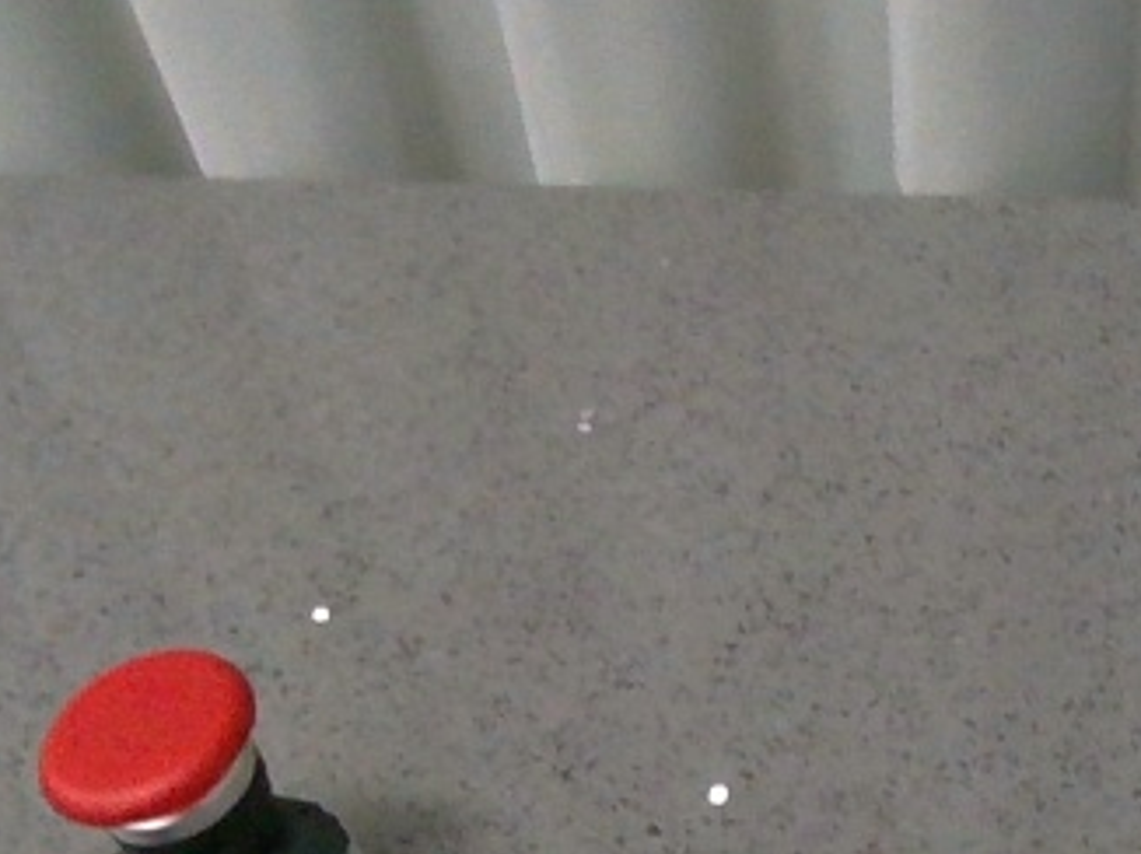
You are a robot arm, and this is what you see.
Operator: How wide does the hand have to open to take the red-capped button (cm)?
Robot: 3.7 centimeters
